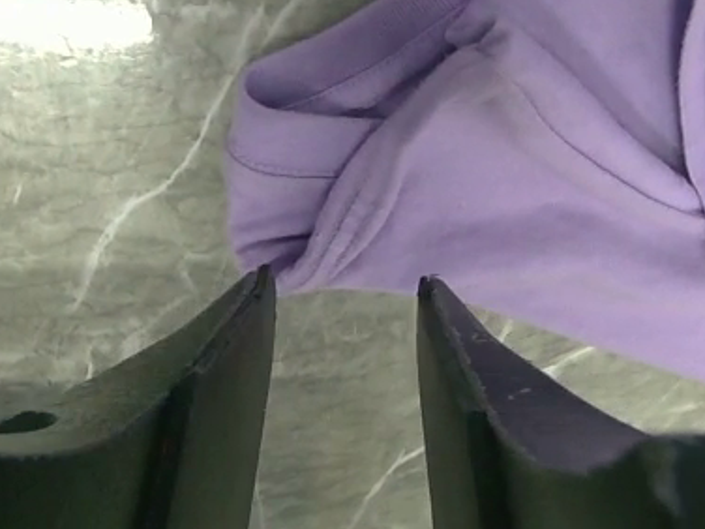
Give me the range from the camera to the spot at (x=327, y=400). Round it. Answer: About 27 cm.
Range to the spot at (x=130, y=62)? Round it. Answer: About 18 cm.
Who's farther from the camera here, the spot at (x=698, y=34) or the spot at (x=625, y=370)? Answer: The spot at (x=625, y=370).
